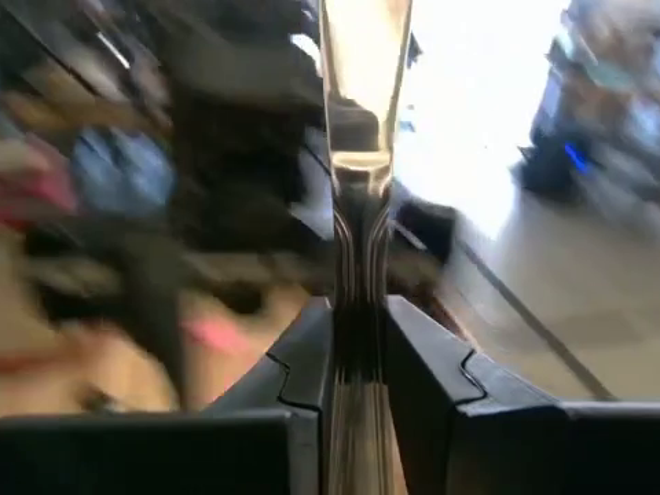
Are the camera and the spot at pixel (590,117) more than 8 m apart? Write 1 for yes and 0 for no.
0
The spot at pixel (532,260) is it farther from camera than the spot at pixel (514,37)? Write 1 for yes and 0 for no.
0
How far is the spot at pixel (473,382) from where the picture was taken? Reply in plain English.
From where the picture was taken, the spot at pixel (473,382) is about 0.07 m away.
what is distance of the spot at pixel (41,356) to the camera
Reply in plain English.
Relative to the camera, the spot at pixel (41,356) sits at a depth of 0.52 m.
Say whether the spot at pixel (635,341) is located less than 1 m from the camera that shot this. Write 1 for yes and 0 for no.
0
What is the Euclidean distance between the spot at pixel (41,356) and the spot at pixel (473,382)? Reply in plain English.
A straight line from the spot at pixel (41,356) to the spot at pixel (473,382) would be 0.59 m long.
